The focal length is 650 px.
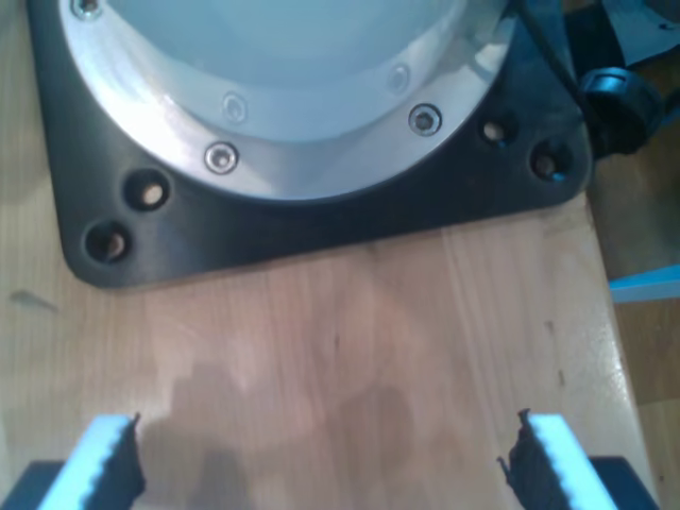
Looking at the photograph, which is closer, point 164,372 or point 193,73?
point 193,73

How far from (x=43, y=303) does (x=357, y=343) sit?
3.42 inches

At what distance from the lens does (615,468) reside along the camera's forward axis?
119 millimetres

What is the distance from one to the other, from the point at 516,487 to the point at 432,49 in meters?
0.08

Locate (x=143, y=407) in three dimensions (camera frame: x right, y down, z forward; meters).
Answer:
(-0.054, 0.040, 0.177)

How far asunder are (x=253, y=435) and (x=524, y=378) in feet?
0.25

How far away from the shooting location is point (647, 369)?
931 millimetres

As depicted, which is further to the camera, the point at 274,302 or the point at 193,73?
the point at 274,302

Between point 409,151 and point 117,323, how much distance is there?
0.09 meters

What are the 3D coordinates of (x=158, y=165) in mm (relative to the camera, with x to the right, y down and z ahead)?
(-47, -24, 168)

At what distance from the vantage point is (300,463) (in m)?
0.18

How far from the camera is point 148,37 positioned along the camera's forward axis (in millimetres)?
105

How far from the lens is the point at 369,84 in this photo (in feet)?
0.37

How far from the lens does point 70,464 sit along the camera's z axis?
0.11 metres

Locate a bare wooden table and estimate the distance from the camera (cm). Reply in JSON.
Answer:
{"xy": [350, 340], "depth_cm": 18.1}

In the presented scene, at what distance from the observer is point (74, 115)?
17.9 centimetres

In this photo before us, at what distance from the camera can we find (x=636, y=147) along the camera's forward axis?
7.44 inches

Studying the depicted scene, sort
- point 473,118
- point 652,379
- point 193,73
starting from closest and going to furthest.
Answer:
point 193,73, point 473,118, point 652,379
